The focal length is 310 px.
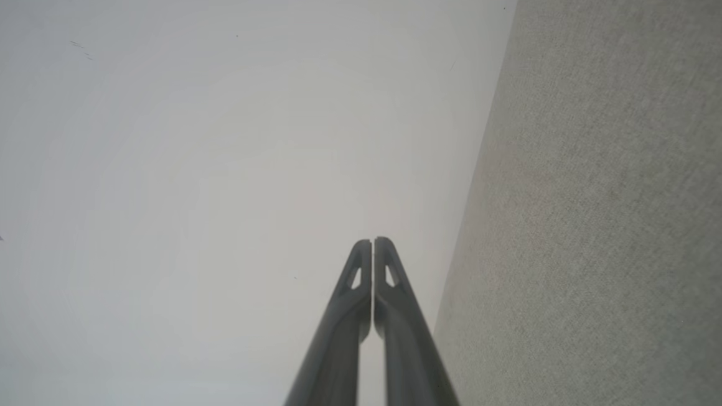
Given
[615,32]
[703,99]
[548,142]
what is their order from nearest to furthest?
1. [703,99]
2. [615,32]
3. [548,142]

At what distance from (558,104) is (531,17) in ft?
0.37

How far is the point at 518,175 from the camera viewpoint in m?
0.29

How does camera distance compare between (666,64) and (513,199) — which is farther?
(513,199)

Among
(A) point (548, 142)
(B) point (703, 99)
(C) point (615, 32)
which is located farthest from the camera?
(A) point (548, 142)

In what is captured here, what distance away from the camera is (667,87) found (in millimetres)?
133

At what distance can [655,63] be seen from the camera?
0.14m

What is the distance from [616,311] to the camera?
0.17m

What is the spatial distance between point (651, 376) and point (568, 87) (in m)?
0.18

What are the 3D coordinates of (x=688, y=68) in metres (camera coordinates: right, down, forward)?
(0.143, -0.059, 0.122)

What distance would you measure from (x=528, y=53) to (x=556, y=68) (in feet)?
0.19

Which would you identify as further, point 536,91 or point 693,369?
point 536,91

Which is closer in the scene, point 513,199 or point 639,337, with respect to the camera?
point 639,337

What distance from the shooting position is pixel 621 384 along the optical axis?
165 mm

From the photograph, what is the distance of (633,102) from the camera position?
152 mm

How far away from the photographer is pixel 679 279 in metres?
0.13

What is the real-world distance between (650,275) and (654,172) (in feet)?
0.17

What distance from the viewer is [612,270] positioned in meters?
0.17

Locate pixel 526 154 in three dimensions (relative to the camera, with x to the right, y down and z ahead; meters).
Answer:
(0.150, -0.044, 0.271)

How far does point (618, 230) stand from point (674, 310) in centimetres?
4.6

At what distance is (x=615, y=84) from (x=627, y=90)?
0.01 metres

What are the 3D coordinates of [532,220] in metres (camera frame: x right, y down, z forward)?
(0.146, 0.015, 0.257)

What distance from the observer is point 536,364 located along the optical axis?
250mm
